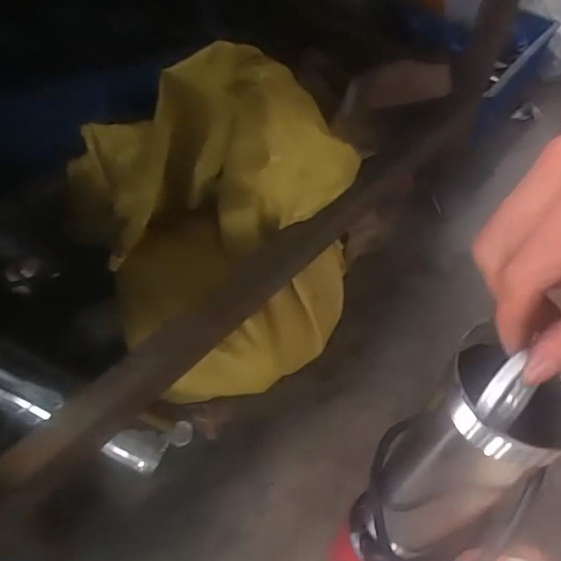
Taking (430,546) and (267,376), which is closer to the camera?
(430,546)

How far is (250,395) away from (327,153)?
1.082ft

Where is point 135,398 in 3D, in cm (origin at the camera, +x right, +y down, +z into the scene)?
(-14.7, 11.9, 52.8)

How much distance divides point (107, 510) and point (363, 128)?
61.2 cm

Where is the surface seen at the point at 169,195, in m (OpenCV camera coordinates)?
(-0.166, -0.127, 0.774)

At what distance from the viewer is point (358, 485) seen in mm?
656

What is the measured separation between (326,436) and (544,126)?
2.896ft

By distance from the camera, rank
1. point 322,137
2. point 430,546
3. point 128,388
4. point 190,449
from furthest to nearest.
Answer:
point 190,449 → point 322,137 → point 128,388 → point 430,546

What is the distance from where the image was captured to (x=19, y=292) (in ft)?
2.35

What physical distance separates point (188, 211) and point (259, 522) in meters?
0.43

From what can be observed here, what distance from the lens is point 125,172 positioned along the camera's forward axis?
2.369 feet

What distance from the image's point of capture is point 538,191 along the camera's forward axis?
0.713ft

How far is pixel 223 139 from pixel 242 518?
19.30 inches

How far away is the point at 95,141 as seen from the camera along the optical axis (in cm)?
74.0

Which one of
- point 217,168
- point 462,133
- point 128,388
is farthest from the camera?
point 462,133

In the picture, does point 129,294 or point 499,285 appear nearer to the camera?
point 499,285

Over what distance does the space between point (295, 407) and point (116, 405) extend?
275 millimetres

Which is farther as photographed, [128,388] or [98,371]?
[98,371]

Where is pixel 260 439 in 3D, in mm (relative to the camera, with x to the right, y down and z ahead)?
(-26, 206, 673)

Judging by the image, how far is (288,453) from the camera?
669mm

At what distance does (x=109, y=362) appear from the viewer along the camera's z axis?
69.7 centimetres

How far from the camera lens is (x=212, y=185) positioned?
769 mm

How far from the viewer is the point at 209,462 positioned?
65.1cm
